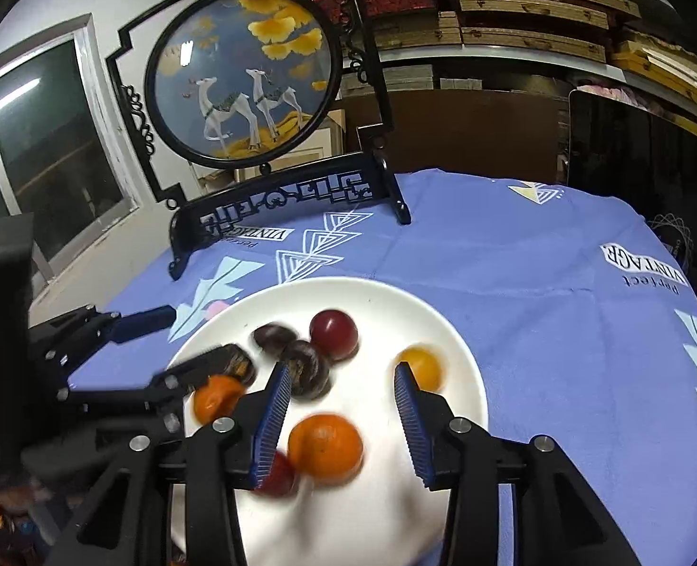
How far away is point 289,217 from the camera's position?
477 millimetres

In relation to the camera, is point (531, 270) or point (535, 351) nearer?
point (535, 351)

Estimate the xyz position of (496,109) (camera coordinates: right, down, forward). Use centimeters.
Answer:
(50.9, -60.0, 78.3)

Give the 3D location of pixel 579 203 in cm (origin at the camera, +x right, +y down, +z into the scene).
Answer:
(38.5, -13.8, 36.3)

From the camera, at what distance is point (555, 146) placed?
2.431ft

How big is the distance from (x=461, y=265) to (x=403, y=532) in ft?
0.87

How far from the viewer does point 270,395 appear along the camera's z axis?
0.306ft

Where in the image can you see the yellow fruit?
[419, 366]

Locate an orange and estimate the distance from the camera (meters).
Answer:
(324, 444), 0.145 meters

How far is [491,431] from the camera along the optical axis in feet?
0.54

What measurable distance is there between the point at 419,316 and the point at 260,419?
167 millimetres

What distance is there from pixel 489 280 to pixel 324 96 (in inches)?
12.80

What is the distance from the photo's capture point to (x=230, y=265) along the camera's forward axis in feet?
1.33

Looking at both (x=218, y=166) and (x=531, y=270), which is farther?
(x=218, y=166)

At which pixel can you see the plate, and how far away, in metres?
(436, 325), 0.211 metres

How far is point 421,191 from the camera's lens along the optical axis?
18.72 inches

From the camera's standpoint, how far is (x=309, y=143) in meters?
1.15

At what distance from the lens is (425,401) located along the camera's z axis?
3.55 inches

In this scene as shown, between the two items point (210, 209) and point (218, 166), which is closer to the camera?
point (218, 166)

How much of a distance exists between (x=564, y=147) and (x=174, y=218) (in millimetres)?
1139
